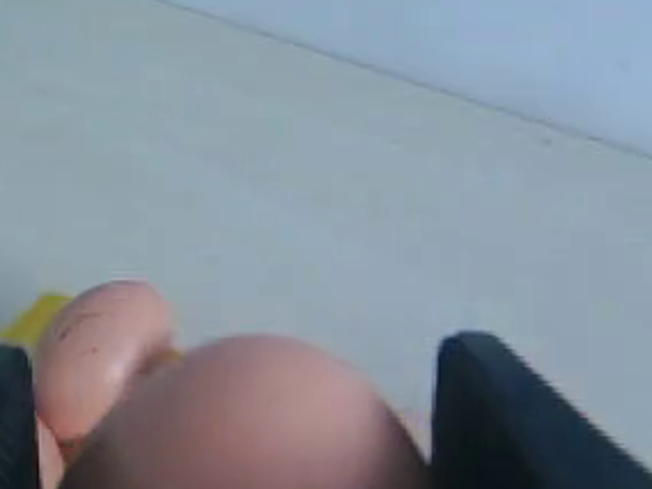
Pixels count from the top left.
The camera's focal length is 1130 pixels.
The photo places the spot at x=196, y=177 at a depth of 0.519 metres.
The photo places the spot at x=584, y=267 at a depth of 0.479 metres.
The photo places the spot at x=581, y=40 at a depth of 0.508 metres.
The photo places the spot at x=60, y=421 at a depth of 0.356 metres.
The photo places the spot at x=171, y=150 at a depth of 0.532 metres.
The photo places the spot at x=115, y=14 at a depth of 0.615 metres.
